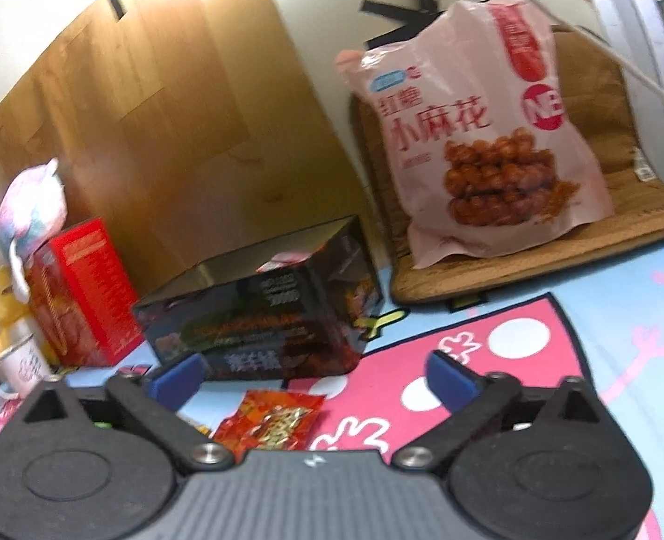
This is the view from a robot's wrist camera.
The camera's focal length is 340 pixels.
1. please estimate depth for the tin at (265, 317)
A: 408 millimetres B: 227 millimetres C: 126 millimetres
B
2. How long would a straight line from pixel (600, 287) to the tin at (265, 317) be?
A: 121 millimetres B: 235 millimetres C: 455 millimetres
B
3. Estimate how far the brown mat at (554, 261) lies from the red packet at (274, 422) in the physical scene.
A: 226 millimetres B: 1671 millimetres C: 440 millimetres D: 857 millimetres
A
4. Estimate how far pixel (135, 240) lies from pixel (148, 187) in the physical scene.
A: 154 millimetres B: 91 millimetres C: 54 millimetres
B
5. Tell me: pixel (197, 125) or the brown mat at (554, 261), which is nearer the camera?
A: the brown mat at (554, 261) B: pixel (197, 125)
A
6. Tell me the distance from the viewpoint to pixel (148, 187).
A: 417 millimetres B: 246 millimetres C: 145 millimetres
A
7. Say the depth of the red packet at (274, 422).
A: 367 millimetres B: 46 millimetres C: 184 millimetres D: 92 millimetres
C
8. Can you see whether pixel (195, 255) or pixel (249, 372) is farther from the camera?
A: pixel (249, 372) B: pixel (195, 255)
B
